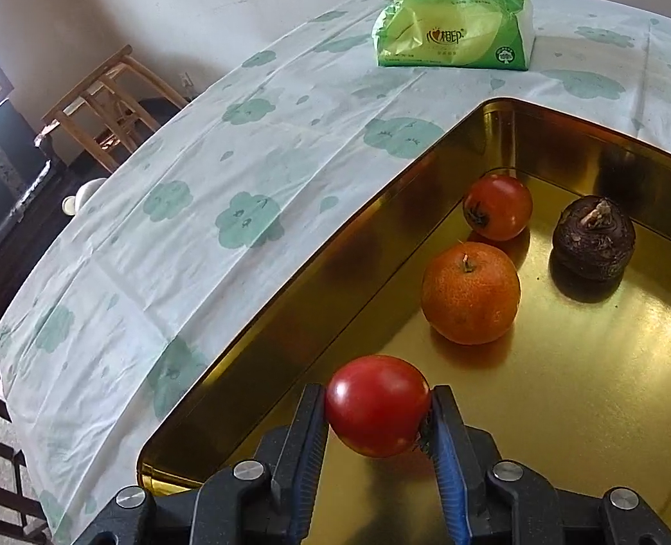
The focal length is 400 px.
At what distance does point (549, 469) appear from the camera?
0.383ft

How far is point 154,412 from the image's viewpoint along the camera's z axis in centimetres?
19.0

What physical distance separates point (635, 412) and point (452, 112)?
22.5 cm

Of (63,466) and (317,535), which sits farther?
(63,466)

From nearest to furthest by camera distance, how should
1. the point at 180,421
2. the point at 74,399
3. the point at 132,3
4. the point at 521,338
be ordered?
1. the point at 180,421
2. the point at 521,338
3. the point at 74,399
4. the point at 132,3

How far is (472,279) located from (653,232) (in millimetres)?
113

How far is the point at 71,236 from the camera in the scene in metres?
0.357

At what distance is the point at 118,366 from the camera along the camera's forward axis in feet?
0.722

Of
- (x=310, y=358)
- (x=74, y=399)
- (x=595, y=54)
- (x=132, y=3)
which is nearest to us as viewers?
(x=310, y=358)

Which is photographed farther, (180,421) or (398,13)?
(398,13)

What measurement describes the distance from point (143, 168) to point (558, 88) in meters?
0.396

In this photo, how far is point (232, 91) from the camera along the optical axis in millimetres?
414

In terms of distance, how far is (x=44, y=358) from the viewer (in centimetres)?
25.9

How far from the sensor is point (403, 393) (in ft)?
0.340

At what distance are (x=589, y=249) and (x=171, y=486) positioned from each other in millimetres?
196

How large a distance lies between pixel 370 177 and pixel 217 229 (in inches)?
4.26

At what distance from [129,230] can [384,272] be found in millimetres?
242

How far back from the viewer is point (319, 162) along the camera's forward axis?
0.267m

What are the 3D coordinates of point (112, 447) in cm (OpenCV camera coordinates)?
(-13.1, 9.7, 18.6)

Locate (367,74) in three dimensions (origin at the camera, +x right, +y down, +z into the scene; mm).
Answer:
(26, -183, 332)

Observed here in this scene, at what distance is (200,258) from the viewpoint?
0.249 meters

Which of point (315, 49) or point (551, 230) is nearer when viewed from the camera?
point (551, 230)

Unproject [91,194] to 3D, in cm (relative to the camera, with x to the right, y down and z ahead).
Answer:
(-88.6, -28.9, 121.5)
